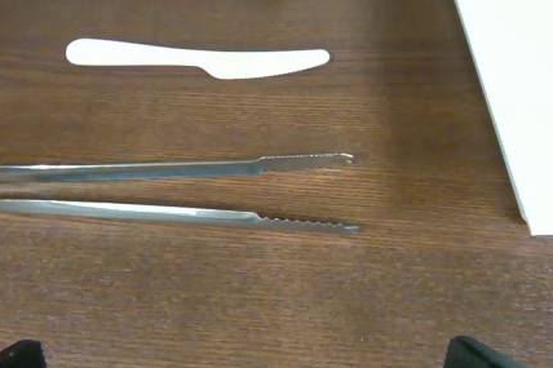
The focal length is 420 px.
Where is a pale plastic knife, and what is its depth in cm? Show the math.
Position in the image: (96, 52)
Edge pixels: (66, 54), (316, 66)
Size in the image = sqrt((316 - 66)**2 + (66 - 54)**2) = 250 px
Real size ~ 17.1 cm
Depth = focal length * real size / size in the image = 420 * 17.1 / 250 = 28.7 cm
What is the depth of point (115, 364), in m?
0.19
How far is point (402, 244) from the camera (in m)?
0.20
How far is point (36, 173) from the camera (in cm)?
24.5
